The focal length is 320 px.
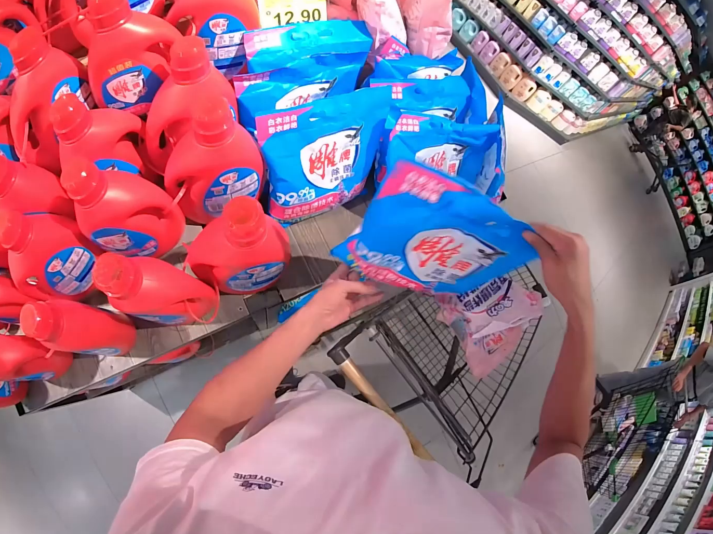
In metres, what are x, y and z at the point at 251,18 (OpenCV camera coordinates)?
(-0.178, -0.438, 0.413)

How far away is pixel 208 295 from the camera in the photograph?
543 millimetres

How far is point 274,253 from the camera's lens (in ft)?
1.61

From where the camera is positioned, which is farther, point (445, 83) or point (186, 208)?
point (445, 83)

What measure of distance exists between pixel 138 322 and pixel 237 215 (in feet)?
1.31

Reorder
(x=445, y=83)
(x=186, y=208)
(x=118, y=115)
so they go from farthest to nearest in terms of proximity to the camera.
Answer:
(x=445, y=83)
(x=186, y=208)
(x=118, y=115)

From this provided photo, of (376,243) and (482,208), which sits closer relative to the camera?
(482,208)

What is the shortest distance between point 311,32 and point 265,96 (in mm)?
165

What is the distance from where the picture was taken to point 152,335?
0.58 m

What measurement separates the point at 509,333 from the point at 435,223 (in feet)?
2.98

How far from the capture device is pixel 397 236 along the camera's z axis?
0.45m

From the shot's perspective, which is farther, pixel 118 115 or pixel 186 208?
pixel 186 208

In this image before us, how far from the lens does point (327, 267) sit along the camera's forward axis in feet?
2.43

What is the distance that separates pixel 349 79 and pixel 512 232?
18.56 inches

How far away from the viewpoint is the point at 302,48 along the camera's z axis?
1.656ft

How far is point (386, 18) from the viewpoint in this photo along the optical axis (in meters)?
0.51

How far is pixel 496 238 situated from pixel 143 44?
60.1 cm

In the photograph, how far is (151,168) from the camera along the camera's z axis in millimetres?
501

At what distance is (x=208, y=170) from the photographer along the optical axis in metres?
0.44

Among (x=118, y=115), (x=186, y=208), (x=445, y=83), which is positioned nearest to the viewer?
(x=118, y=115)

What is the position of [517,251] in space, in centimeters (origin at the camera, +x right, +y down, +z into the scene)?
(23.6, -2.2, 42.7)

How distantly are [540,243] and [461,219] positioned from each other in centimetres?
11.3

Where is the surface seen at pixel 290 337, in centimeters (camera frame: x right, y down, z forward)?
(-9.8, 10.6, 46.3)
